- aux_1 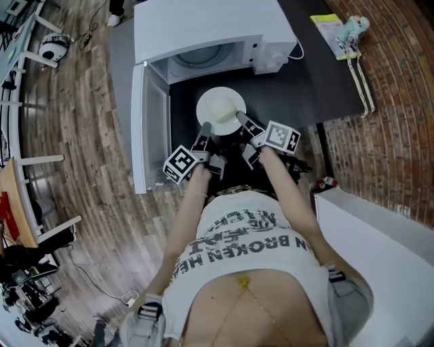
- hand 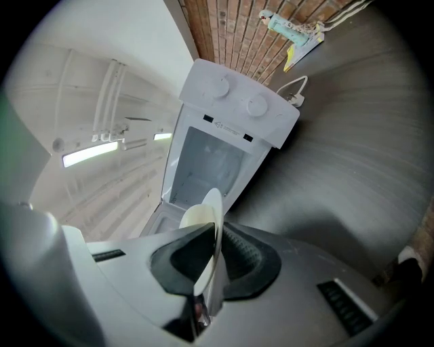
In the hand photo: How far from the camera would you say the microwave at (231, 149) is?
52.0 centimetres
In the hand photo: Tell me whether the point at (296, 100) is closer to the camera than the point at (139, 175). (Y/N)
Y
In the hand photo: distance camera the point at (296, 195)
14.2 centimetres
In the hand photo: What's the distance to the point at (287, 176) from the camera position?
18.1 centimetres
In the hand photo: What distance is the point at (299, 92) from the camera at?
19.3 centimetres
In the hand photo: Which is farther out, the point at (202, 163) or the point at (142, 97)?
the point at (142, 97)
